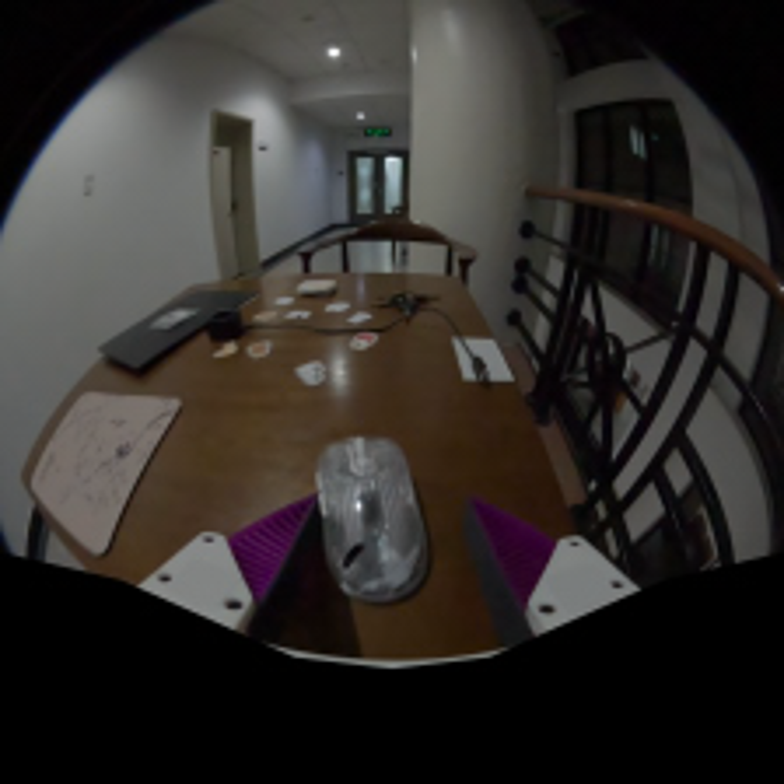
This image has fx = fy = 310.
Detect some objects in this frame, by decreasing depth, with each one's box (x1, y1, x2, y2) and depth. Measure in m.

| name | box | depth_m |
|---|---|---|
| wooden chair | [298, 210, 476, 284] | 1.209 |
| small sticker | [150, 308, 196, 329] | 0.459 |
| black laptop | [98, 290, 259, 371] | 0.425 |
| small sticker | [350, 332, 378, 350] | 0.402 |
| black power adapter | [206, 312, 245, 343] | 0.401 |
| small sticker | [245, 340, 273, 360] | 0.387 |
| small sticker | [214, 343, 238, 360] | 0.380 |
| white paper sheet | [452, 336, 514, 382] | 0.355 |
| small sticker | [298, 360, 326, 385] | 0.341 |

